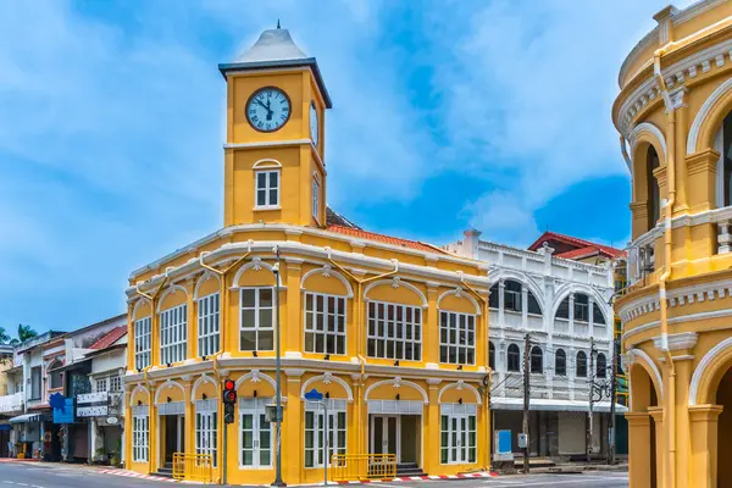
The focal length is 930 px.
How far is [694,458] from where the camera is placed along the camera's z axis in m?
11.5

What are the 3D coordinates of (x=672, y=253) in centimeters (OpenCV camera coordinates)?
(392, 12, 1195)

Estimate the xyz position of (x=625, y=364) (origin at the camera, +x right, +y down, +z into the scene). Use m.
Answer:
(3.99, 1.85, 14.38)

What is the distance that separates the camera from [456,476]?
3616 cm

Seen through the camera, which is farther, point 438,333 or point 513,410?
point 513,410

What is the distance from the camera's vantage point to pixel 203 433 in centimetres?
3344

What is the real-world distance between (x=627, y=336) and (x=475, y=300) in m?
24.7

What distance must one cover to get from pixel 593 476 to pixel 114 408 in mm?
22868

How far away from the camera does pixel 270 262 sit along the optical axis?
104 ft

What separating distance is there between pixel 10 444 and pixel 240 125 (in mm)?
40315

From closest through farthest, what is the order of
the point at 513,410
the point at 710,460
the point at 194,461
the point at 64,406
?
the point at 710,460, the point at 194,461, the point at 513,410, the point at 64,406

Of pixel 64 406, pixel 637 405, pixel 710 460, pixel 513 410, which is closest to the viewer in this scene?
pixel 710 460

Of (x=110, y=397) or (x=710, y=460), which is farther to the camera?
(x=110, y=397)

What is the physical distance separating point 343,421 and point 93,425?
2068 cm

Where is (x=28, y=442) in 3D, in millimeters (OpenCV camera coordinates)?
(-21790, 12806, 60375)

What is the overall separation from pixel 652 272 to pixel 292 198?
22.7m

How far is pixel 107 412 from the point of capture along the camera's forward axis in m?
45.8

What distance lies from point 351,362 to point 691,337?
2239 cm

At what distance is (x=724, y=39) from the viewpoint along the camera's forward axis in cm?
1152

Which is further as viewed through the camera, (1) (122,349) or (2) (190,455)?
(1) (122,349)

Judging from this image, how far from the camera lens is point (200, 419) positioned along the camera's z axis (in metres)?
33.7

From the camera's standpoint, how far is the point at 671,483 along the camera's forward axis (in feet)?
38.3

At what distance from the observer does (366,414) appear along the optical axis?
33.8m
